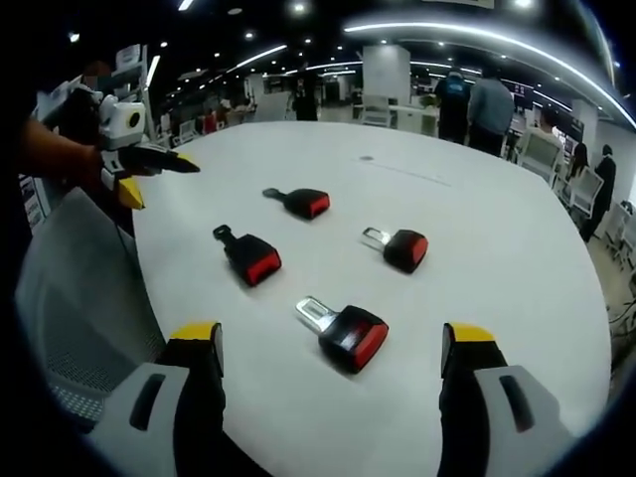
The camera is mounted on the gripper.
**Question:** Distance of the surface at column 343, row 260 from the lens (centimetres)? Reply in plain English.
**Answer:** The surface at column 343, row 260 has a depth from the camera of 27.1 cm.

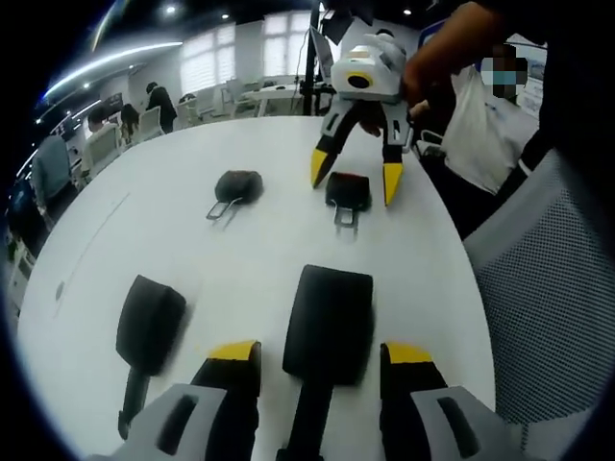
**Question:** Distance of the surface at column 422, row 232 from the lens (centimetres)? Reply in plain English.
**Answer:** The surface at column 422, row 232 has a depth from the camera of 21.1 cm.

